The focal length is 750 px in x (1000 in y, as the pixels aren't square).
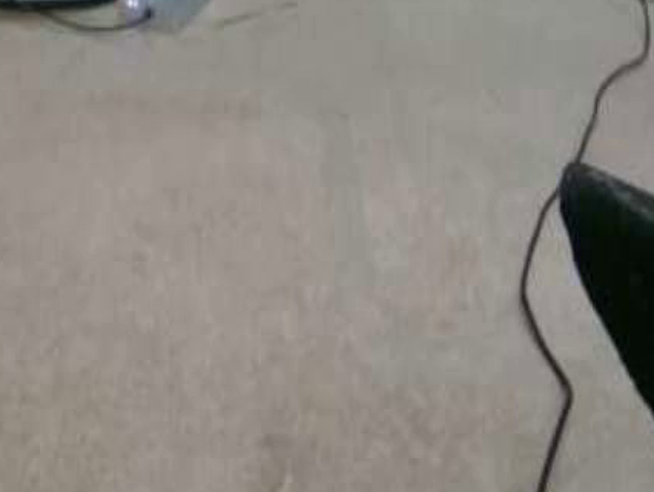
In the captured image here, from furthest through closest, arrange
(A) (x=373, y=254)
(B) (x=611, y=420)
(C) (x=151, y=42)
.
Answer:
(C) (x=151, y=42) > (A) (x=373, y=254) > (B) (x=611, y=420)

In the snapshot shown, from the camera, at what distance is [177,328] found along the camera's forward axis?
0.819 meters

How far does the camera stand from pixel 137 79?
127.1cm

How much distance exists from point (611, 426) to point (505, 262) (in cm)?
22.9

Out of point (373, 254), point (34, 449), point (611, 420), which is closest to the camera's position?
point (34, 449)

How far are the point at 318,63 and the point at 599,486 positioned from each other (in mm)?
809

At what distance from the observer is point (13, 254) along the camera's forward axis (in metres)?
0.876

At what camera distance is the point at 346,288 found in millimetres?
906

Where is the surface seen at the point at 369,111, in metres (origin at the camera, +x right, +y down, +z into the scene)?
(0.065, -0.164, 1.259)

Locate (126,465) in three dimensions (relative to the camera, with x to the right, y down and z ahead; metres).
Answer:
(-0.183, 0.152, 0.676)

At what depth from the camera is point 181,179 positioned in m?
1.044

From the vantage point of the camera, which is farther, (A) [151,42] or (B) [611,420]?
(A) [151,42]

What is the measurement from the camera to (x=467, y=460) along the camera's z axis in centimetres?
73.5

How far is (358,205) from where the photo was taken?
3.425ft

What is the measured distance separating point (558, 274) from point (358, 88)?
47.7cm

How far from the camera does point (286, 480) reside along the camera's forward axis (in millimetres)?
690

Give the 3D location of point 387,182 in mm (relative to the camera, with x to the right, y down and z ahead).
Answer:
(82, -67, 1102)

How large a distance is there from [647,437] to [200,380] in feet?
1.407

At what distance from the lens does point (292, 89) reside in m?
1.294

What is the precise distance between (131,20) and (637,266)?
143.2 centimetres

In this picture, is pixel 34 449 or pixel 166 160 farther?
pixel 166 160

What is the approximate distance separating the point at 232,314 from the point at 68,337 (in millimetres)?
184

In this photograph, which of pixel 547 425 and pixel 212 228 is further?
pixel 212 228
